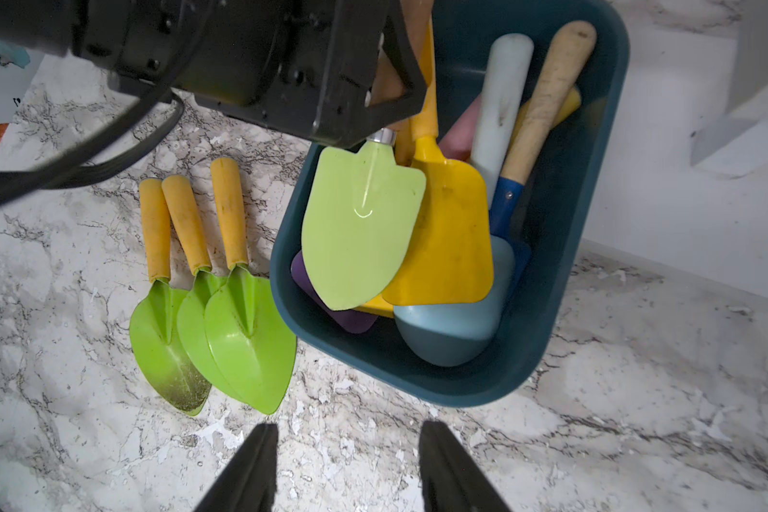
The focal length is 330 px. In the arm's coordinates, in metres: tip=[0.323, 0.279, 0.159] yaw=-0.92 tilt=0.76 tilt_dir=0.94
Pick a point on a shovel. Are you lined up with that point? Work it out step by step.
Shovel: pixel (162, 357)
Where the gripper would land if lowered vertically: (396, 390)
Offset right in the picture ≈ -0.190 m
Offset up in the picture ≈ 0.019 m
Picture right, in the arm's axes = (cos(yaw), sin(yaw)) = (cos(-0.92), sin(-0.92)) = (0.606, -0.796)
Picture up, in the arm's axes = (-sin(yaw), cos(yaw)) = (0.796, 0.606)
Move = offset right × picture right + offset up × picture up = -0.190 × (0.606, -0.796) + 0.019 × (0.796, 0.606) = (-0.100, 0.163) m
Goal = tip + move = (0.323, 0.279) + (-0.100, 0.163) = (0.223, 0.442) m
Length of the move = √((-0.100)² + 0.163²) = 0.191 m
Lined up (within 0.02 m)? 0.191 ≥ 0.02, so no
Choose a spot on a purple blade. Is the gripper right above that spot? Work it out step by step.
Purple blade: pixel (355, 321)
Where the gripper would land if lowered vertically: (396, 390)
Offset right in the picture ≈ -0.024 m
Offset up in the picture ≈ 0.045 m
Picture right, in the arm's axes = (cos(yaw), sin(yaw)) = (cos(-0.92), sin(-0.92)) = (0.606, -0.796)
Picture up, in the arm's axes = (-sin(yaw), cos(yaw)) = (0.796, 0.606)
Move = offset right × picture right + offset up × picture up = -0.024 × (0.606, -0.796) + 0.045 × (0.796, 0.606) = (0.021, 0.046) m
Goal = tip + move = (0.323, 0.279) + (0.021, 0.046) = (0.344, 0.325) m
Length of the move = √(0.021² + 0.046²) = 0.051 m
Lined up (within 0.02 m)? 0.051 ≥ 0.02, so no
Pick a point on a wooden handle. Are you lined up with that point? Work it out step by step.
Wooden handle: pixel (574, 40)
Where the gripper would land if lowered vertically: (396, 390)
Offset right in the picture ≈ 0.116 m
Offset up in the picture ≈ 0.187 m
Picture right, in the arm's axes = (cos(yaw), sin(yaw)) = (cos(-0.92), sin(-0.92)) = (0.606, -0.796)
Picture up, in the arm's axes = (-sin(yaw), cos(yaw)) = (0.796, 0.606)
Move = offset right × picture right + offset up × picture up = 0.116 × (0.606, -0.796) + 0.187 × (0.796, 0.606) = (0.219, 0.021) m
Goal = tip + move = (0.323, 0.279) + (0.219, 0.021) = (0.542, 0.300) m
Length of the move = √(0.219² + 0.021²) = 0.220 m
Lined up (within 0.02 m)? 0.220 ≥ 0.02, so no
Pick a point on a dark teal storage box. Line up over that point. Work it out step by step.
Dark teal storage box: pixel (484, 10)
Where the gripper would land if lowered vertically: (396, 390)
Offset right in the picture ≈ 0.074 m
Offset up in the picture ≈ 0.236 m
Picture right, in the arm's axes = (cos(yaw), sin(yaw)) = (cos(-0.92), sin(-0.92)) = (0.606, -0.796)
Picture up, in the arm's axes = (-sin(yaw), cos(yaw)) = (0.796, 0.606)
Move = offset right × picture right + offset up × picture up = 0.074 × (0.606, -0.796) + 0.236 × (0.796, 0.606) = (0.233, 0.084) m
Goal = tip + move = (0.323, 0.279) + (0.233, 0.084) = (0.556, 0.363) m
Length of the move = √(0.233² + 0.084²) = 0.248 m
Lined up before the move (within 0.02 m)? 0.248 ≥ 0.02, so no
